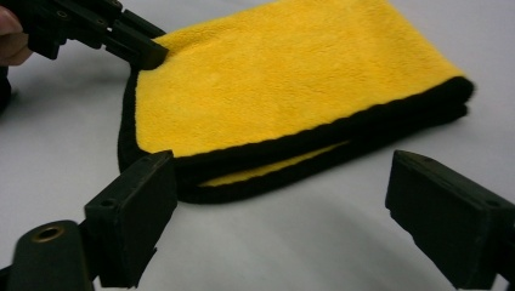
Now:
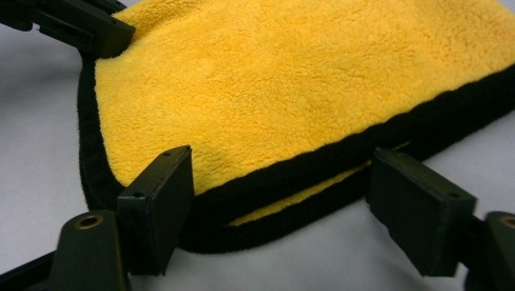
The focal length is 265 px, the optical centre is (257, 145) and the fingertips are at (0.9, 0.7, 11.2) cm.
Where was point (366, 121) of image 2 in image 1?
[316, 122]
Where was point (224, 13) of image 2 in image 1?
[234, 42]
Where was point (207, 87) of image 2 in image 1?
[211, 93]
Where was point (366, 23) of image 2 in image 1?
[334, 55]
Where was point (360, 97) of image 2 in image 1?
[316, 106]
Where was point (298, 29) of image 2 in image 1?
[284, 56]
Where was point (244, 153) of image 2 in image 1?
[227, 136]
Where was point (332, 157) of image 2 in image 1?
[287, 144]
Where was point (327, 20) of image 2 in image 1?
[306, 50]
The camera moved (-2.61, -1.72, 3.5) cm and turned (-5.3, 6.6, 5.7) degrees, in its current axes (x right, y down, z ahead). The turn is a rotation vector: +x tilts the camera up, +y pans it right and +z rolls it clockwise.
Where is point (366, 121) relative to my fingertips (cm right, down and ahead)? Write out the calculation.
In image 1: (316, 122)
Lens distortion: small
With the camera's turn undone = (316, 122) rotated by (5.3, -6.6, -5.7) degrees = (281, 93)
Disparity in x = 281 − 366 = -85 px
Pixels from centre = 281 − 257 = 24 px
Depth = (focal length × move right − pixels from centre × move ahead) ÷ disparity = (265 × (-2.61) − 24 × 3.5) ÷ (-85) = (-691.65 − 84) ÷ (-85) = -775.65 ÷ (-85) = 9.1 cm
Right of the camera = (x − centre x) × depth ÷ focal length = (366 − 257) × 9.1 ÷ 265 = 3.7 cm
Down from the camera = (y − centre y) × depth ÷ focal length = (121 − 145) × 9.1 ÷ 265 = -0.8 cm
Offset = (right, down, depth) − fingertips = (3.7, -0.8, 9.1) − (0.9, 0.7, 11.2) = (2.8, -1.5, -2.1) cm
Between the fingers? no
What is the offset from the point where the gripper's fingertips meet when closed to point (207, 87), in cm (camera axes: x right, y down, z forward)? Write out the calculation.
In image 1: (211, 93)
Lens distortion: small
With the camera's turn undone = (211, 93) rotated by (5.3, -6.6, -5.7) degrees = (171, 72)
Disparity in x = 171 − 207 = -36 px
Pixels from centre = 171 − 257 = -86 px
Depth = (focal length × move right − pixels from centre × move ahead) ÷ disparity = (265 × (-2.61) − (-86) × 3.5) ÷ (-36) = (-691.65 − (-301)) ÷ (-36) = -390.65 ÷ (-36) = 10.9 cm
Right of the camera = (x − centre x) × depth ÷ focal length = (207 − 257) × 10.9 ÷ 265 = -2.1 cm
Down from the camera = (y − centre y) × depth ÷ focal length = (87 − 145) × 10.9 ÷ 265 = -2.4 cm
Offset = (right, down, depth) − fingertips = (-2.1, -2.4, 10.9) − (0.9, 0.7, 11.2) = (-3.0, -3.1, -0.3) cm
Between the fingers? no
